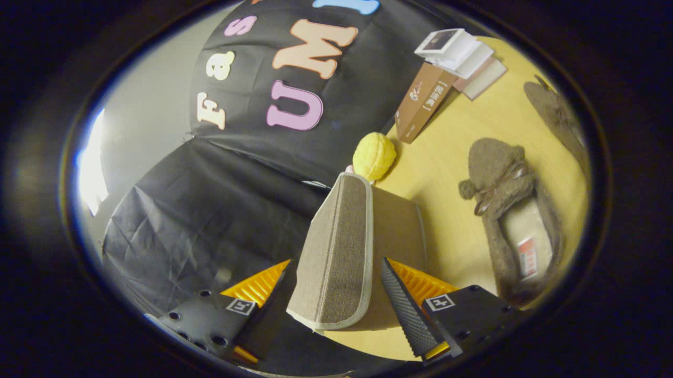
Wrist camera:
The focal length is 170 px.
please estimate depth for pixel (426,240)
Approx. 26.6 centimetres.
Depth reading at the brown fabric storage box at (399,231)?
Approx. 24.4 centimetres.
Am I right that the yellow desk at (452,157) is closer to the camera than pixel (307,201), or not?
Yep.
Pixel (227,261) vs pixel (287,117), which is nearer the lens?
Pixel (227,261).
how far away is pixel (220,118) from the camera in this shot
Approx. 85.8 centimetres.
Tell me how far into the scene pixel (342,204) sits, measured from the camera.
Approx. 22.5 centimetres.
